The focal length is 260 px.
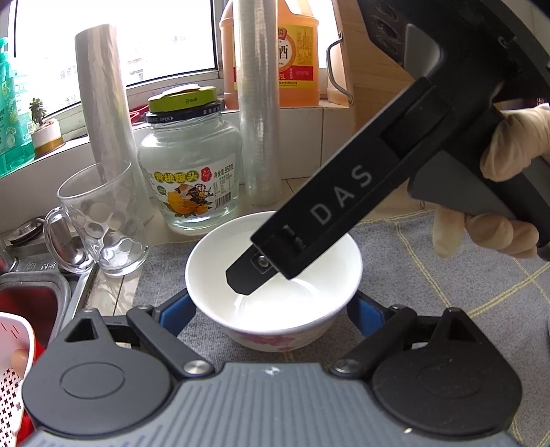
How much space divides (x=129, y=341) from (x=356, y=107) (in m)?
0.302

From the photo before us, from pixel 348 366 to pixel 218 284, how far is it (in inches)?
4.80

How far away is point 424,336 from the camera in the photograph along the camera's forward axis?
85mm

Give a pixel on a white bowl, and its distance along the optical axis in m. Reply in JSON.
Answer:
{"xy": [213, 261], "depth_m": 0.171}

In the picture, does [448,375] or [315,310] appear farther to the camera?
[315,310]

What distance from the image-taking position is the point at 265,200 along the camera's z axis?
0.318 metres

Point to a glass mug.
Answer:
[103, 220]

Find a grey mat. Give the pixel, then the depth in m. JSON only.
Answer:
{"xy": [430, 275], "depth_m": 0.208}

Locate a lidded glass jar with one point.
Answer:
[193,165]

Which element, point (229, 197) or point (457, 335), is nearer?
point (457, 335)

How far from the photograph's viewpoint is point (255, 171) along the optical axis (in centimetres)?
29.8

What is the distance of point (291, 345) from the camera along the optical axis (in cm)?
12.8

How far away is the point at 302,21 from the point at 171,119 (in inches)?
9.05

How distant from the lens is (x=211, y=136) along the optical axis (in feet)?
0.755

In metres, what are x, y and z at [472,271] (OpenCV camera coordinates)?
(0.209, 0.043, 0.205)

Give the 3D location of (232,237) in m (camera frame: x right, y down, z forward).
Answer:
(-0.029, 0.006, 0.188)

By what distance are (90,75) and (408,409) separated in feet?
1.063

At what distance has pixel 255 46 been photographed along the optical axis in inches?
8.41

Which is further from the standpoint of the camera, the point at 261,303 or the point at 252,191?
the point at 252,191

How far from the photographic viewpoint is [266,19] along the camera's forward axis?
0.653 ft

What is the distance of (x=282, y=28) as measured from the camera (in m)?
0.260
